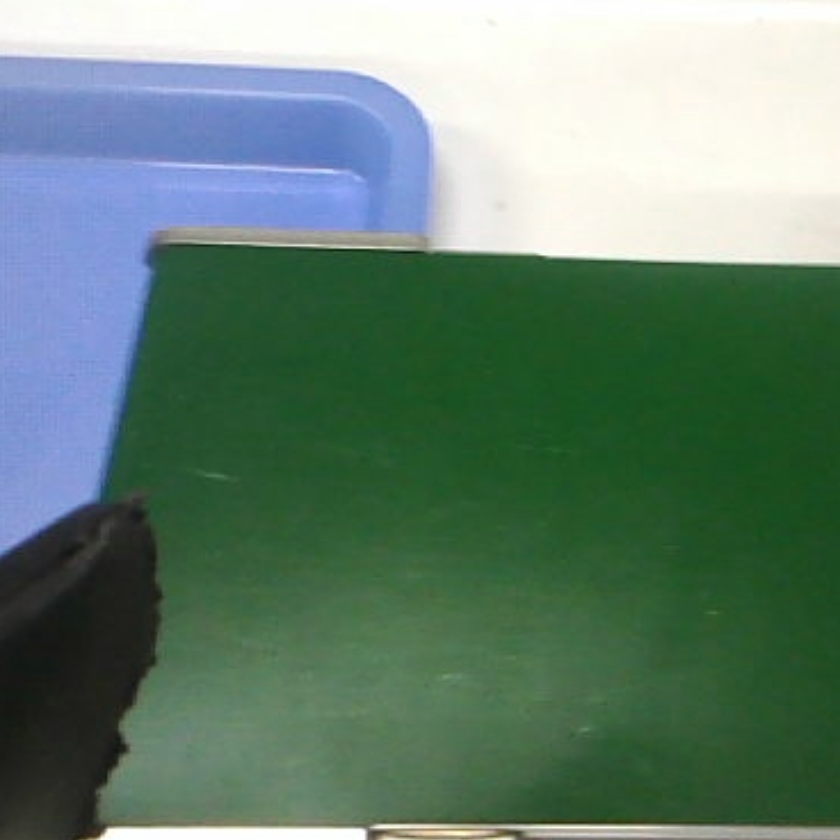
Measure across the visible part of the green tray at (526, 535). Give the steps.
Physical size: about 14.6 cm
Edges: (684, 822), (686, 265)
Size in the image = sqrt((686 - 684)^2 + (822 - 265)^2) = 557 px
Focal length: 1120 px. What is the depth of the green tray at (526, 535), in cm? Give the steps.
Distance = focal length * physical size / size in the image = 1120 * 14.6 / 557 = 29.4 cm
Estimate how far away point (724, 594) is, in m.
0.278
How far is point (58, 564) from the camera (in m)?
0.095
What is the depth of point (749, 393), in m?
0.304
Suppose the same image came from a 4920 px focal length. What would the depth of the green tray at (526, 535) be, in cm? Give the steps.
Distance = focal length * physical size / size in the image = 4920 * 14.6 / 557 = 129.0 cm
